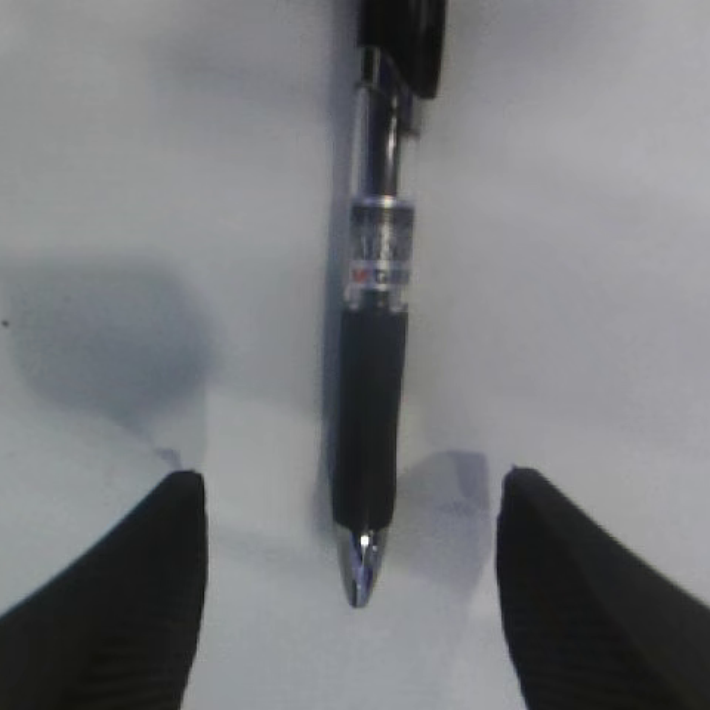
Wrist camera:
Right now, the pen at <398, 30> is 3.1 in from the gripper tips.
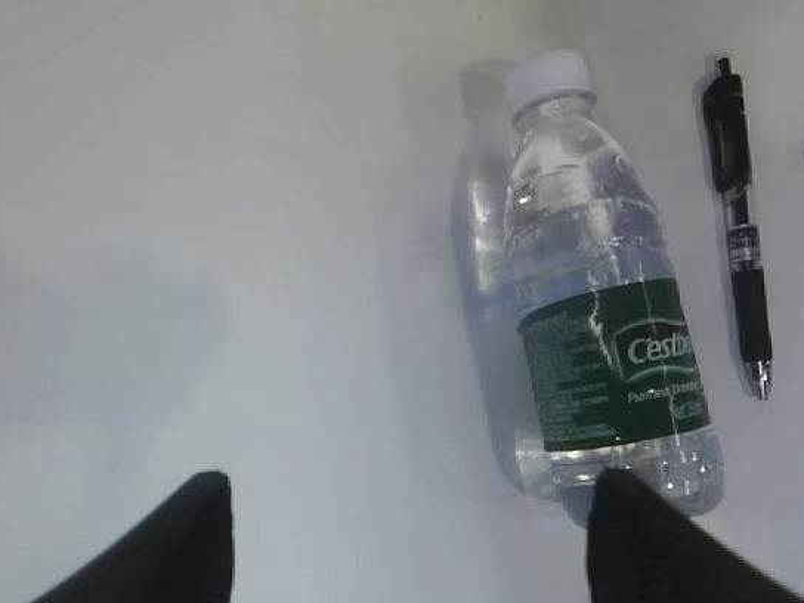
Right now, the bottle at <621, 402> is 5.8 in from the gripper tips.
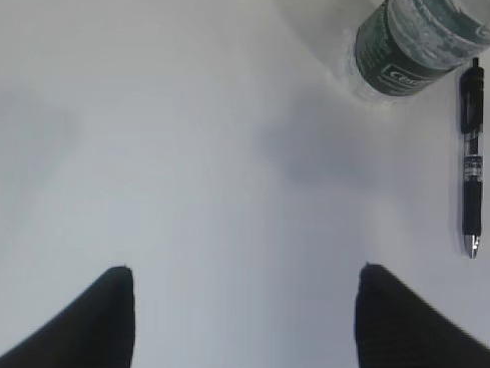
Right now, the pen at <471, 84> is 12.3 in from the gripper tips.
